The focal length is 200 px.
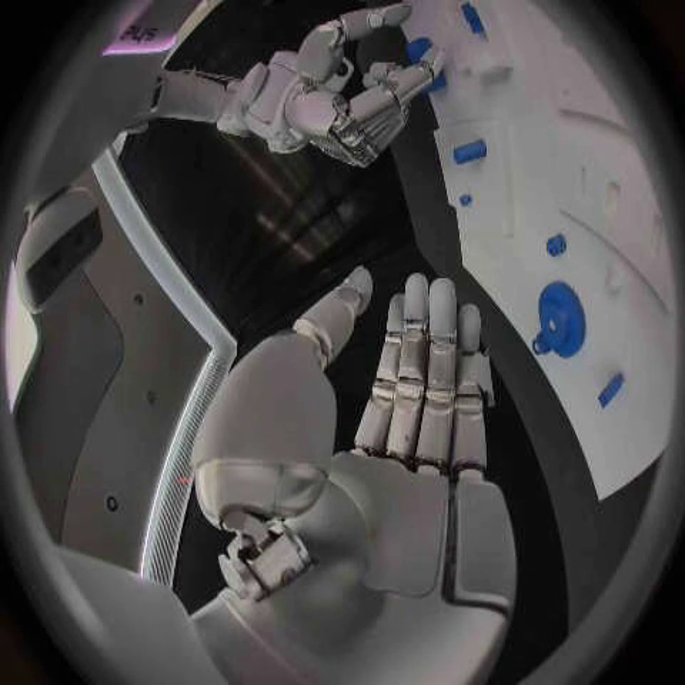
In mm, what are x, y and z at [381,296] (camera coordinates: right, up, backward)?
(224, 229, -1153)

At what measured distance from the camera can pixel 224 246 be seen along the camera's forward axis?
46.88 inches

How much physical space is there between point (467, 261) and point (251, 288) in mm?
1609

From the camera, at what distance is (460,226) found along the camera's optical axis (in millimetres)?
291

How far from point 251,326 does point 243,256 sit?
690 mm

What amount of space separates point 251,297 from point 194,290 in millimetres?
530

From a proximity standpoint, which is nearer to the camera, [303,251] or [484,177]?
[484,177]

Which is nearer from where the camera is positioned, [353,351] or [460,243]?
[460,243]

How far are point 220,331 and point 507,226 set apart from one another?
2.005 metres

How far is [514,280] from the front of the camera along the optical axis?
0.622 ft

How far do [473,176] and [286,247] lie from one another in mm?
1315

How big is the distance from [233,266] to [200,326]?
55.2cm

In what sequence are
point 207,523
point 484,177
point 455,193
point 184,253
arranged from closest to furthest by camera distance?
1. point 484,177
2. point 455,193
3. point 207,523
4. point 184,253

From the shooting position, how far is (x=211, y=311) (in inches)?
60.93

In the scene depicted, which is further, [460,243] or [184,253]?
[184,253]

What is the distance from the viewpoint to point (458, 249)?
355 mm

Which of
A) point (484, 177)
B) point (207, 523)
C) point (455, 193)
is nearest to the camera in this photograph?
point (484, 177)

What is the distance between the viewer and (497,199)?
153 millimetres

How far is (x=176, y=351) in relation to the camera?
4.125 feet

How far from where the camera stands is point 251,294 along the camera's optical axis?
156.8 centimetres

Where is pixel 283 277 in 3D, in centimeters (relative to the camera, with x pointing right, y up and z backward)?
(-50.4, 42.6, -149.4)

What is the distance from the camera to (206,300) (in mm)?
1490

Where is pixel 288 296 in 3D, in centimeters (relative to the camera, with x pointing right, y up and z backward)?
(-49.8, 33.1, -165.2)
